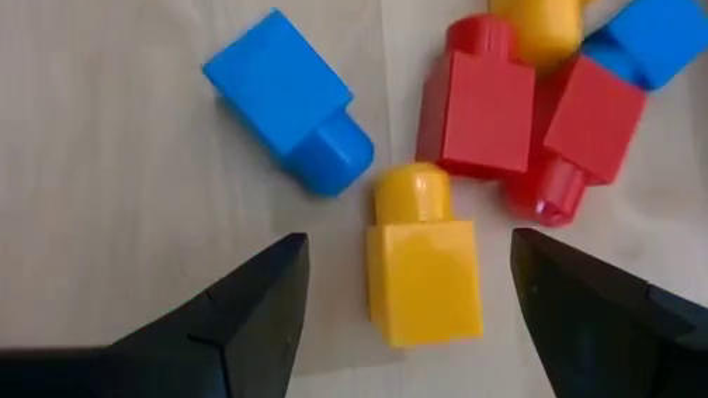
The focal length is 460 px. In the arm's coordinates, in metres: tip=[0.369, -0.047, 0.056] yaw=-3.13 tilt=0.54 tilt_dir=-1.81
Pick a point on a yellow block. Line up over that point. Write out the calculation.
Yellow block: at (423, 262)
Spot straight below the gripper: (381, 250)
Gap right in the picture: about 0.013 m
Gap up in the picture: about -0.004 m
Picture right, in the arm's axes = (cos(yaw), sin(yaw)) = (cos(-3.13), sin(-3.13)) = (-1.000, -0.012)
Picture up, in the arm's axes = (-sin(yaw), cos(yaw)) = (0.012, -1.000)
Move = gap right * picture right + gap up * picture up = 0.013 * (-1.000, -0.012) + (-0.004) * (0.012, -1.000) = (-0.013, 0.004) m
New position = tip + move = (0.369, -0.047) + (-0.013, 0.004) = (0.356, -0.043) m
Length of the move = sqrt((-0.013)^2 + 0.004^2) = 0.014 m
Already lined up (within 0.02 m)? 0.014 < 0.02, so yes
